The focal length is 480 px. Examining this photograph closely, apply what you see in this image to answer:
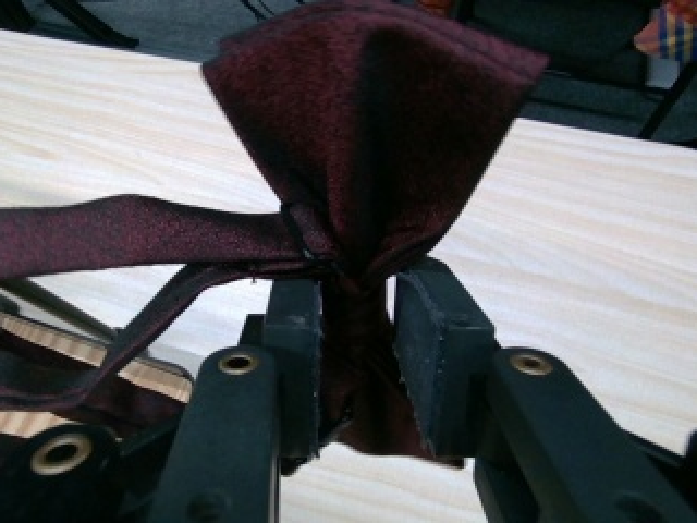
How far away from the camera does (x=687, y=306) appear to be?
0.285m

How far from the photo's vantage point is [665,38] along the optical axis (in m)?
0.777

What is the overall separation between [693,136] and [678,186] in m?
1.112

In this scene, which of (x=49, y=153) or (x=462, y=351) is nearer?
(x=462, y=351)

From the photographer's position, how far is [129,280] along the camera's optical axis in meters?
0.290

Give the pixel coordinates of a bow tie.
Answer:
(369, 131)

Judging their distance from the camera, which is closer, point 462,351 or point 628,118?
point 462,351

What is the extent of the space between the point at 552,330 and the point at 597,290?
0.039m

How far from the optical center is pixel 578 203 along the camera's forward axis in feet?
1.034

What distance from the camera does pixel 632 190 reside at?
1.050 feet

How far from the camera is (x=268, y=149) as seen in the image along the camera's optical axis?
0.296 feet

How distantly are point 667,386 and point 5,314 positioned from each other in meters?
0.373

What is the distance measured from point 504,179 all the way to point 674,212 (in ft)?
0.347

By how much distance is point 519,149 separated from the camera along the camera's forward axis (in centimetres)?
33.5

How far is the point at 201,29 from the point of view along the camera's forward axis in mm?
1372

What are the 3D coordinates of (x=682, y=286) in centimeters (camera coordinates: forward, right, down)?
(29.0, 19.6, 1.5)

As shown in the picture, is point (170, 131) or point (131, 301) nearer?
point (131, 301)

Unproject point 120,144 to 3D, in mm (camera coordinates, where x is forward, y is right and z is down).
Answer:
(335, -167, -86)
